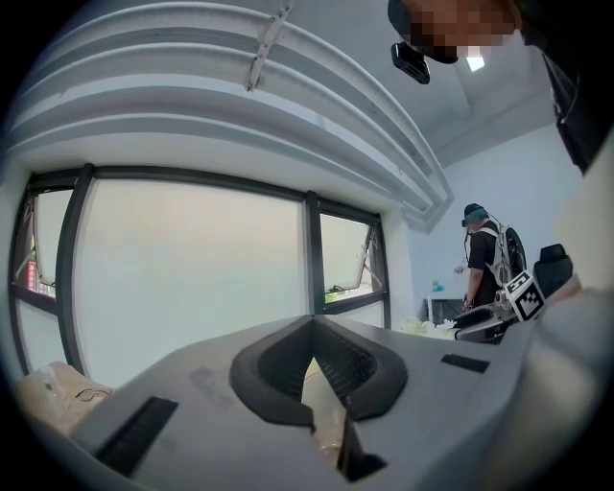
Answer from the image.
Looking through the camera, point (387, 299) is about 54 inches away.
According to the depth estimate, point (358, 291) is 60 inches from the camera.
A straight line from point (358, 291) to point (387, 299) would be 13 inches long.
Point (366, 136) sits 30 inches from the camera.
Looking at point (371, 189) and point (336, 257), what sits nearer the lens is point (371, 189).
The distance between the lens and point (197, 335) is 23 inches.
